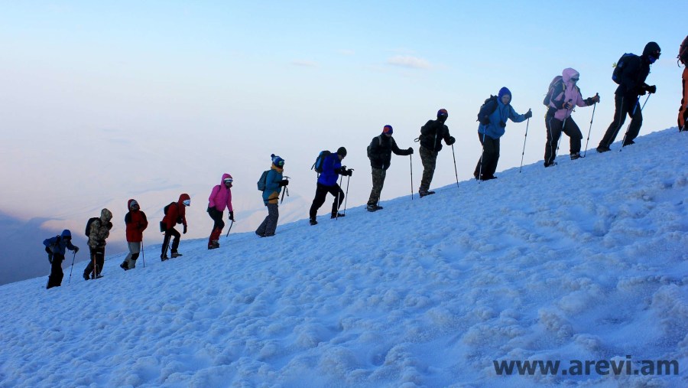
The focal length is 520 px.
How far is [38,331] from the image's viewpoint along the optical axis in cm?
827

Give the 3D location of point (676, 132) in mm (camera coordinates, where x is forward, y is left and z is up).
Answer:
(12703, -8061, 1499)

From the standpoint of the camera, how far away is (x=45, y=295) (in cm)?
1291

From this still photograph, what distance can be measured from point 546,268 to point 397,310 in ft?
5.38

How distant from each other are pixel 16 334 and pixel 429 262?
22.5 ft

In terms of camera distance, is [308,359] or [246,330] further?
[246,330]

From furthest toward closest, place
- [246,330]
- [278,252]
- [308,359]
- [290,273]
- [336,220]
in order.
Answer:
1. [336,220]
2. [278,252]
3. [290,273]
4. [246,330]
5. [308,359]

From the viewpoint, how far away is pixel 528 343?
408 centimetres

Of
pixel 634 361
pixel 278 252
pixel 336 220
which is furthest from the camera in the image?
pixel 336 220

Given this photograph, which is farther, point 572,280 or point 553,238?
point 553,238

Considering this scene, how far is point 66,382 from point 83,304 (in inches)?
184

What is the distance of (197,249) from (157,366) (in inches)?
391

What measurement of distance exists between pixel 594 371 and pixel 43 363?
618cm

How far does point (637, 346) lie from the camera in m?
3.69

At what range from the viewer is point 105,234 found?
46.8 ft

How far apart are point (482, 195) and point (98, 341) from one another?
7369mm

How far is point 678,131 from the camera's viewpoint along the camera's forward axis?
1269 cm

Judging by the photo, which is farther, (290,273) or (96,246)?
(96,246)

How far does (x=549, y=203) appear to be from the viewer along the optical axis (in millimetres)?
8117

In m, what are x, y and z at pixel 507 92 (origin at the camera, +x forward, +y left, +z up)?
(12.13, -3.79, 2.35)

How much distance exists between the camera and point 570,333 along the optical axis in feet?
13.4

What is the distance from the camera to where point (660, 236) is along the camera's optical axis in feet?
17.8

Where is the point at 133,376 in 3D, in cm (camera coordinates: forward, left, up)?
(509, 204, -177)
